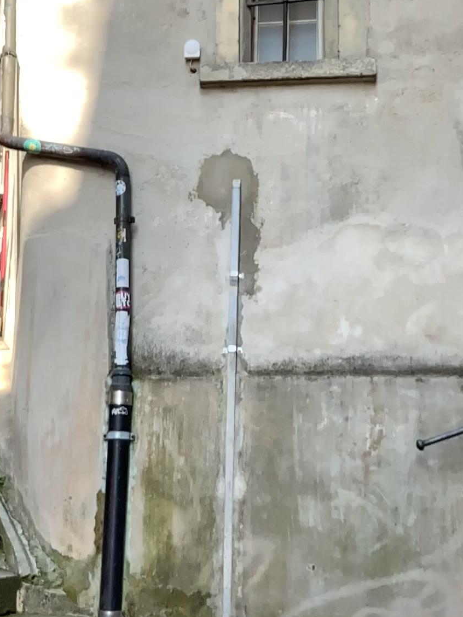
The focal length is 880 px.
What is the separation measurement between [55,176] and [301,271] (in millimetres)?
1441

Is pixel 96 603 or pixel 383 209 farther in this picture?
pixel 383 209

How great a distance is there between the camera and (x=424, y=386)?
4.27m

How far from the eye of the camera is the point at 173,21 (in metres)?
4.80

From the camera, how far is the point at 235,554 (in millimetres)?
4116

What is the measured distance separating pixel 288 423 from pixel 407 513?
0.70 meters

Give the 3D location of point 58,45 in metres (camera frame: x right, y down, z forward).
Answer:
(-0.95, -1.44, 4.90)

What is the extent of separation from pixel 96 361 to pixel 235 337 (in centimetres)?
71

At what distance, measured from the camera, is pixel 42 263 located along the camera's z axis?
469cm

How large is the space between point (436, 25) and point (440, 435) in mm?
2116

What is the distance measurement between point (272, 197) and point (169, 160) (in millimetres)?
581

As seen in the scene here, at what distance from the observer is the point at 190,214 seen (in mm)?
4613

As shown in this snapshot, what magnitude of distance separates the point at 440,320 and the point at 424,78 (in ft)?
4.17

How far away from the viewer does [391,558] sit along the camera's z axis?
159 inches

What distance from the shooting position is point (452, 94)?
4.62m

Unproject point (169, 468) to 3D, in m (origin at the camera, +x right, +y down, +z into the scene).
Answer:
(-0.30, 0.78, 4.26)

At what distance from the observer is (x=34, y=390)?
455cm

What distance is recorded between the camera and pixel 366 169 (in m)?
4.60

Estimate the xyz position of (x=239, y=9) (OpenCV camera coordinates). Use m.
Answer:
(0.04, -1.59, 4.80)
